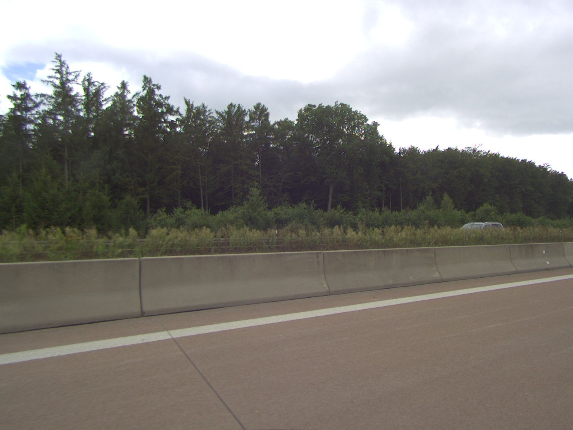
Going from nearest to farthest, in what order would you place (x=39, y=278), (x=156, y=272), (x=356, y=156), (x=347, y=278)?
(x=39, y=278) → (x=156, y=272) → (x=347, y=278) → (x=356, y=156)

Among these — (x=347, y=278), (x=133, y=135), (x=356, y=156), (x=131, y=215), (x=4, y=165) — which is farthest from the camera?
(x=356, y=156)

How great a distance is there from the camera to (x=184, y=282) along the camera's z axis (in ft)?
18.5

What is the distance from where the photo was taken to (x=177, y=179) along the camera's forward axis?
73.8 m

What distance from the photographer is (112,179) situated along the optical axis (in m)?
57.1

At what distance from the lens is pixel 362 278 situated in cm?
752

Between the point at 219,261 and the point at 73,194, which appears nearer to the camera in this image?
the point at 219,261

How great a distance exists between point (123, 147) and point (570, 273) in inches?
2444

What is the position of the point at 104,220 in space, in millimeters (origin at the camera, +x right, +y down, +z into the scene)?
(-18840, 596, 36130)

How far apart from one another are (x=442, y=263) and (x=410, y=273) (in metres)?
1.34

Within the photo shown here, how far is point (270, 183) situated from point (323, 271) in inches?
2733

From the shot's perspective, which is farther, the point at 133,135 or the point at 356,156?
the point at 356,156

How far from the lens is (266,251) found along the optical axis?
7.20 meters

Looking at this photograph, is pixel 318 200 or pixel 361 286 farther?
pixel 318 200

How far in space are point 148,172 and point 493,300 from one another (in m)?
60.3

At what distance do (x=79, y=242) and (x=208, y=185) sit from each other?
202 ft

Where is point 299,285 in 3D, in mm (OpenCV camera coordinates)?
(237, 1295, 6700)

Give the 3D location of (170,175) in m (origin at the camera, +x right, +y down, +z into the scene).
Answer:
(-19.72, -6.52, 59.33)

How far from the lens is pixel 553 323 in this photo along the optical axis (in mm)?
5333

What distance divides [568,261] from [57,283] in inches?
600

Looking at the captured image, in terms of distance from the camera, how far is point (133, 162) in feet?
198

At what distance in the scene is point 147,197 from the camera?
61084 mm

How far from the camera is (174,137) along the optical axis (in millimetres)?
63750
